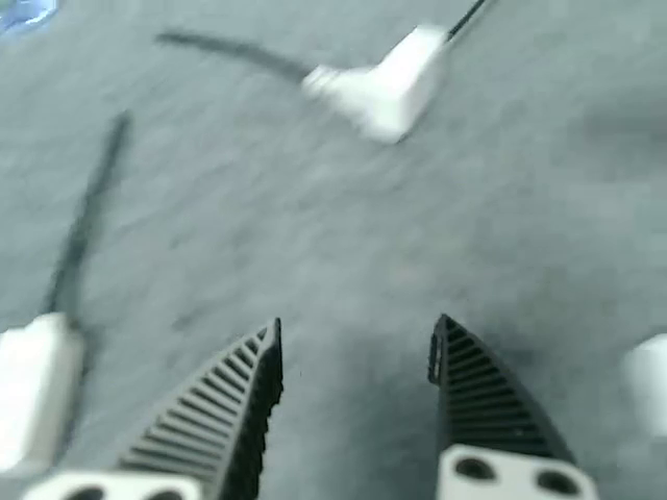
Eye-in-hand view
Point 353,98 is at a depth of 21 centimetres.
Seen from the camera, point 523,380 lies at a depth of 15 centimetres.
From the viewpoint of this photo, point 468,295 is 17 centimetres away.
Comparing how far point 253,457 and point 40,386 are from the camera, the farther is point 40,386.
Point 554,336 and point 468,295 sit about 3 centimetres from each other.
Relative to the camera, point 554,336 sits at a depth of 15 centimetres.
